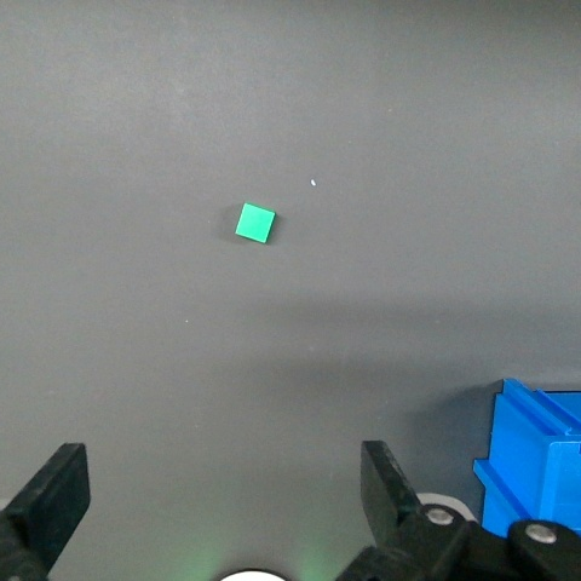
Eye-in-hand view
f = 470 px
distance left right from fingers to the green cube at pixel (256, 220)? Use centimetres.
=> Right: 1.0 centimetres.
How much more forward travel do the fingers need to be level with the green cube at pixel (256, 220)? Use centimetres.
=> 38.4 centimetres.
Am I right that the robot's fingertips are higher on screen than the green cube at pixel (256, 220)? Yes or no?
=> No.
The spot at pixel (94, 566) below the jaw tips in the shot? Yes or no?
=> Yes.
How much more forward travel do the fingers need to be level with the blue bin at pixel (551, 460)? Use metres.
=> 0.292 metres.
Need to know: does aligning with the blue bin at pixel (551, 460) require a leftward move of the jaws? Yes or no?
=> No.
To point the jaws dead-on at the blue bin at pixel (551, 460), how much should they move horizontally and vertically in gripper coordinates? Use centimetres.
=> Right: 30.6 centimetres, down: 12.9 centimetres.
